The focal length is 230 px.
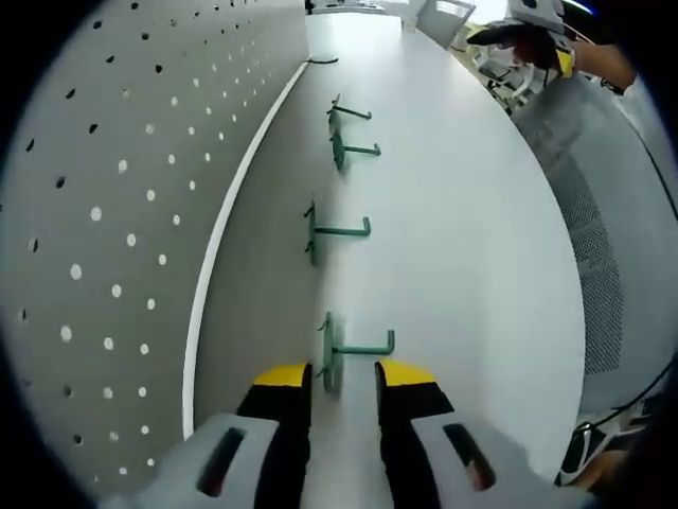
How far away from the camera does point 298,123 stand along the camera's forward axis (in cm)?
20.8

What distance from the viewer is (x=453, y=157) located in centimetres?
18.7

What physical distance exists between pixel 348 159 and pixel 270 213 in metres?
0.082

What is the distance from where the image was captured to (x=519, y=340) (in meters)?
0.122

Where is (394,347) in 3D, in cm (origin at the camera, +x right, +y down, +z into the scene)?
(3.2, 5.4, 12.7)

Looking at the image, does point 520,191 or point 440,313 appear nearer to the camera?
point 440,313

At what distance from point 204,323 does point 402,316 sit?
0.441ft

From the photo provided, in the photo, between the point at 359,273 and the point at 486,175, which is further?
the point at 486,175

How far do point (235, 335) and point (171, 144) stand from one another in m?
0.126

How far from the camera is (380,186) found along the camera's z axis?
6.75 inches

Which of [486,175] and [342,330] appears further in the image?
[486,175]

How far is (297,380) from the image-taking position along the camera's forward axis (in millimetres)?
88

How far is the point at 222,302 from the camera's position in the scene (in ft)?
0.453

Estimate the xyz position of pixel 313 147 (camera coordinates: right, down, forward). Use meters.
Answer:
(-0.027, -0.104, 0.190)

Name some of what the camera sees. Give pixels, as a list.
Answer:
- white perforated pegboard panel (117,212)

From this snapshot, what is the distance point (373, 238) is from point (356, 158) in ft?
0.263

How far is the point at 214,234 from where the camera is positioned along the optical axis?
0.151 m

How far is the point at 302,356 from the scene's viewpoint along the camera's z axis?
12.6 cm
